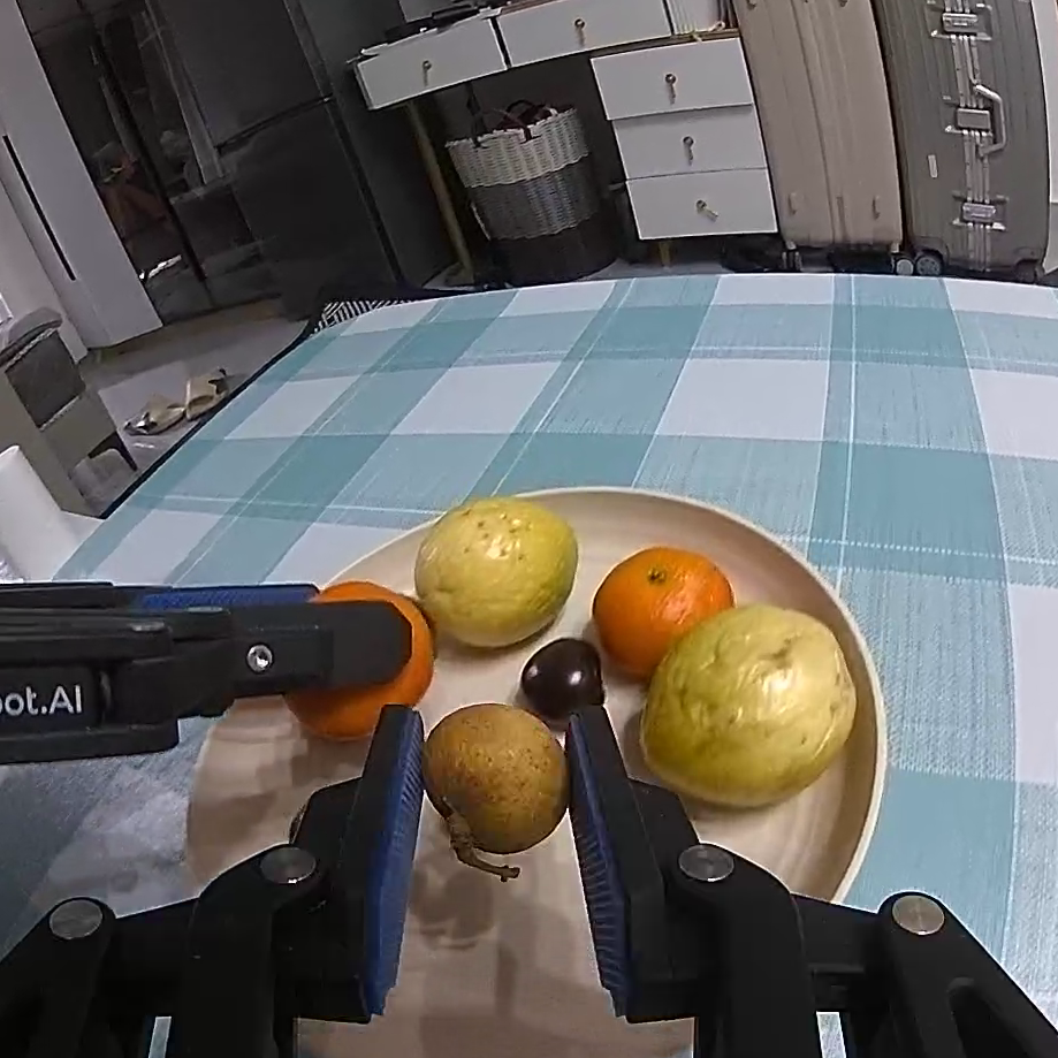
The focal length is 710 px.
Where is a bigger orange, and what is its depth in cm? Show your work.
Location: (660, 591)
Edges: (601, 647), (707, 558)
Apparent size = √((707 − 601)² + (647 − 558)²) = 138 px
Real size ≈ 4.1 cm
Depth = focal length × real size ÷ apparent size = 710 × 4.1 ÷ 138 = 21.1 cm
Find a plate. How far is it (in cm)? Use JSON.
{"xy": [500, 1007], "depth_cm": 15.2}
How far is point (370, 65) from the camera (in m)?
1.549
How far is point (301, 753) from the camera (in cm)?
22.1
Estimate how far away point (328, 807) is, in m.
0.093
